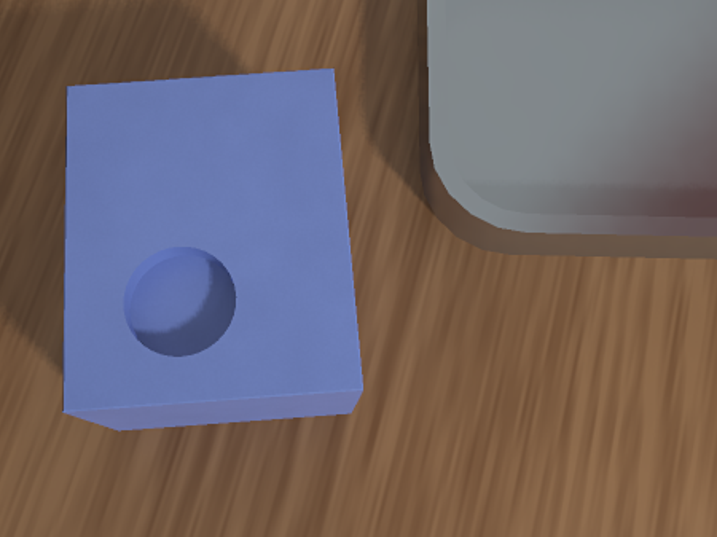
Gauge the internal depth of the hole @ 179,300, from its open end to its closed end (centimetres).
0.9 cm

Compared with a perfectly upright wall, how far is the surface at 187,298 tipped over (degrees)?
90°

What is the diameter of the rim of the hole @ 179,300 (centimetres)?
3.3 cm

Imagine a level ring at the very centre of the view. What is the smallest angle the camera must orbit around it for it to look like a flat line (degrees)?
74°

